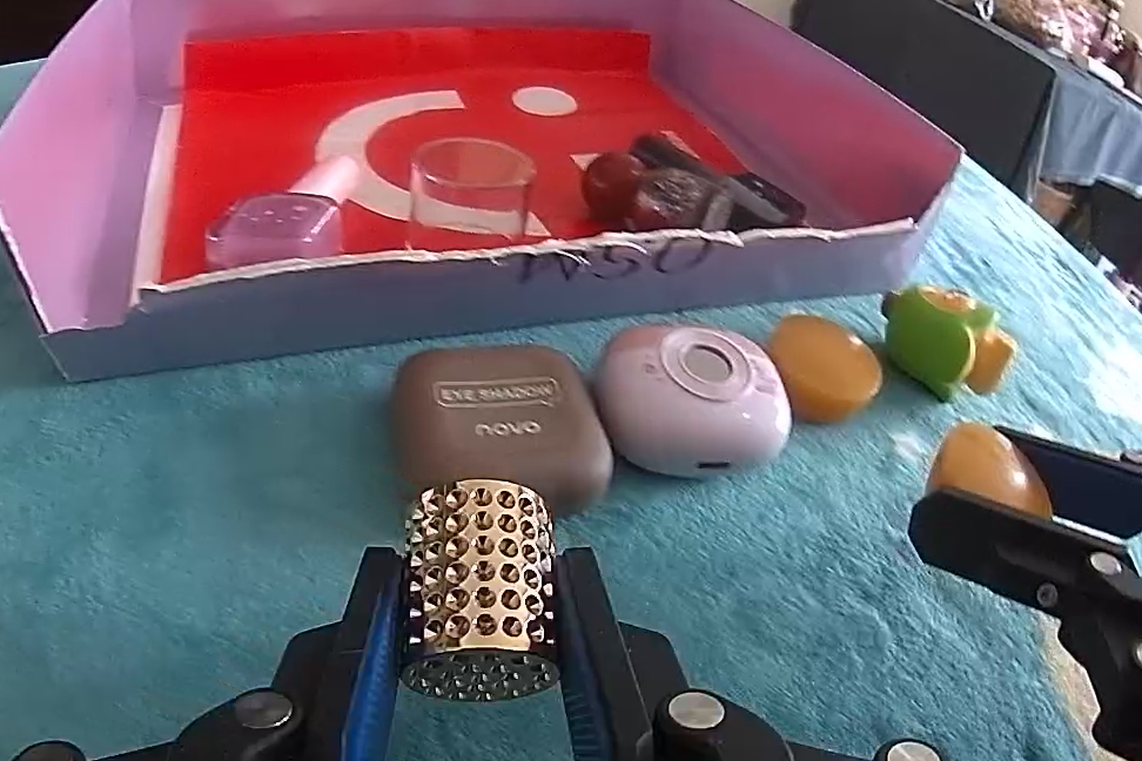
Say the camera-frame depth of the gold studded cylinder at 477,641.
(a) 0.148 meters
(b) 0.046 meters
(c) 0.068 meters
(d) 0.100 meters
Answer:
d
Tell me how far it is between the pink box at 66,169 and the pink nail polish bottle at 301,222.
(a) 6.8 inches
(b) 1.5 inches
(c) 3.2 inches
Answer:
c
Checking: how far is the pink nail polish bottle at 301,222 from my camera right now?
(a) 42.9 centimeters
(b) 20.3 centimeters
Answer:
b
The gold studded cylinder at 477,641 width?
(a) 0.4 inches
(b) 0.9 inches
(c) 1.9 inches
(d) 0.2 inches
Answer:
b
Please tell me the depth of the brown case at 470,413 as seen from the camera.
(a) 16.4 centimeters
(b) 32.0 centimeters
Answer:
a
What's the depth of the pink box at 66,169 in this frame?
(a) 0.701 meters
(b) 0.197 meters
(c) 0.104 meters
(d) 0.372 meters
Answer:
b
